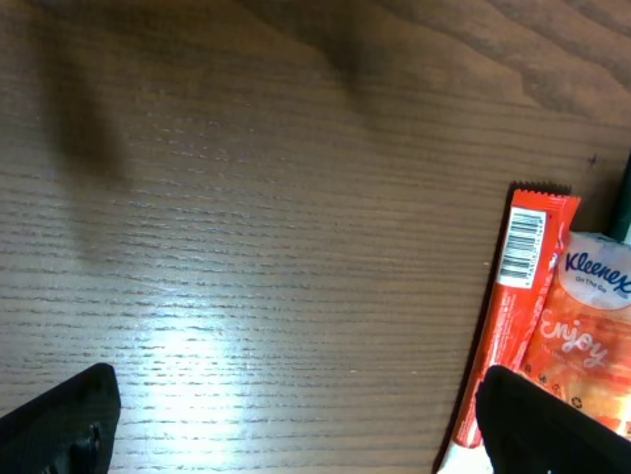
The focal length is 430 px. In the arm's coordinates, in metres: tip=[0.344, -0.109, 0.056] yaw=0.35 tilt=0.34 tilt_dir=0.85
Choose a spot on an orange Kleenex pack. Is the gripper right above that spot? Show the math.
Orange Kleenex pack: at (623, 323)
Where the gripper would land: (238, 278)
Gap right in the picture: about 0.145 m
Gap up in the picture: about -0.020 m
Picture right, in the arm's axes = (cos(yaw), sin(yaw)) = (cos(0.35), sin(0.35)) = (0.939, 0.343)
Picture up, in the arm's axes = (-sin(yaw), cos(yaw)) = (-0.343, 0.939)
Move = gap right * picture right + gap up * picture up = 0.145 * (0.939, 0.343) + (-0.020) * (-0.343, 0.939) = (0.143, 0.031) m
Goal = tip + move = (0.344, -0.109) + (0.143, 0.031) = (0.487, -0.078) m
Distance to move = sqrt(0.143^2 + 0.031^2) = 0.146 m
Lined up (within 0.02 m)? 0.146 >= 0.02, so no
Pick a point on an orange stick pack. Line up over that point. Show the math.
Orange stick pack: at (542, 212)
Where the gripper would land: (238, 278)
Gap right in the picture: about 0.127 m
Gap up in the picture: about 0.019 m
Picture right, in the arm's axes = (cos(yaw), sin(yaw)) = (cos(0.35), sin(0.35)) = (0.939, 0.343)
Picture up, in the arm's axes = (-sin(yaw), cos(yaw)) = (-0.343, 0.939)
Move = gap right * picture right + gap up * picture up = 0.127 * (0.939, 0.343) + 0.019 * (-0.343, 0.939) = (0.113, 0.061) m
Goal = tip + move = (0.344, -0.109) + (0.113, 0.061) = (0.457, -0.048) m
Distance to move = sqrt(0.113^2 + 0.061^2) = 0.128 m
Lined up already (within 0.02 m)? 0.128 >= 0.02, so no
